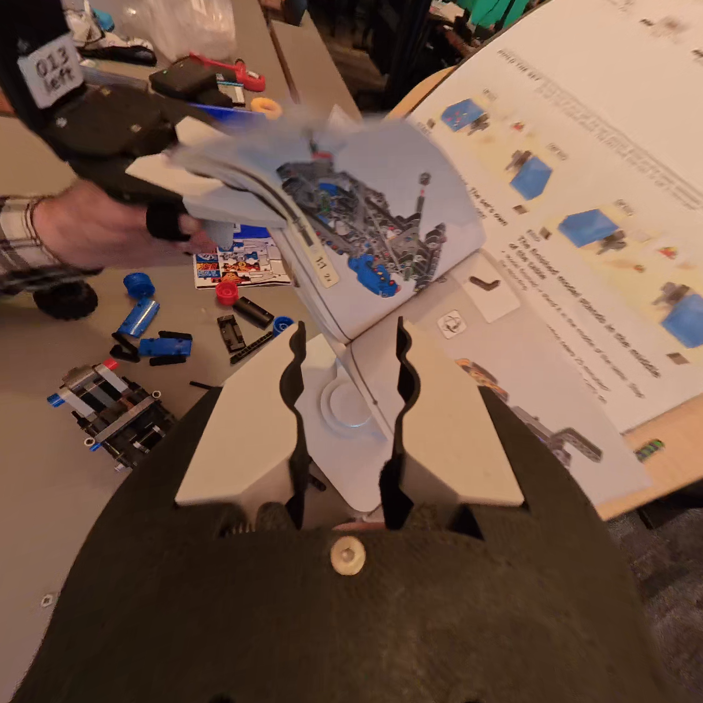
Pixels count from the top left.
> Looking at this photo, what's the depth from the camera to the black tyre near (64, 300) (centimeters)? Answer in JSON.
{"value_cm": 34.8}
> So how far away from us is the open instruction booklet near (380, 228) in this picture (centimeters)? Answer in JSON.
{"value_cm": 20.4}
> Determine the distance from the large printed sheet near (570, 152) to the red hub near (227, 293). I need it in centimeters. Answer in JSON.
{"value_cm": 40.9}
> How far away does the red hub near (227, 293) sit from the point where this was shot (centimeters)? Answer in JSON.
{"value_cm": 43.3}
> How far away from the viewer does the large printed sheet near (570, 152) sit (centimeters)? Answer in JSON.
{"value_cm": 20.6}
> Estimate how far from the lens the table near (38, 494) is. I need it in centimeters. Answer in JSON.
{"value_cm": 28.3}
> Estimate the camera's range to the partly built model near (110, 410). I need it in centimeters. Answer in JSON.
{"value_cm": 28.6}
